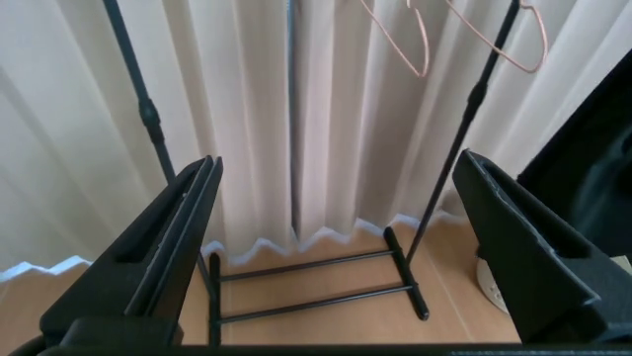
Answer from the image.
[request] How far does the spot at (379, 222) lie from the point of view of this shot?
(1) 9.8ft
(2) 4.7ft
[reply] 2
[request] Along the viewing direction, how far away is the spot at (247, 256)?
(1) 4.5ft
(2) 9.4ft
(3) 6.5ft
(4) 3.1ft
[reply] 1
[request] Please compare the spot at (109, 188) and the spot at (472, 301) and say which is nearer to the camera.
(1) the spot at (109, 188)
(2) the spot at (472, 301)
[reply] 1
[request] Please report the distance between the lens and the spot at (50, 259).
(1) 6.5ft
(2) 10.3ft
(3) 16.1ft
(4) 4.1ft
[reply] 4
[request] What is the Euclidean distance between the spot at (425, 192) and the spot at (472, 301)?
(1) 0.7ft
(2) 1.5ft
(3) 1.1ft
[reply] 2
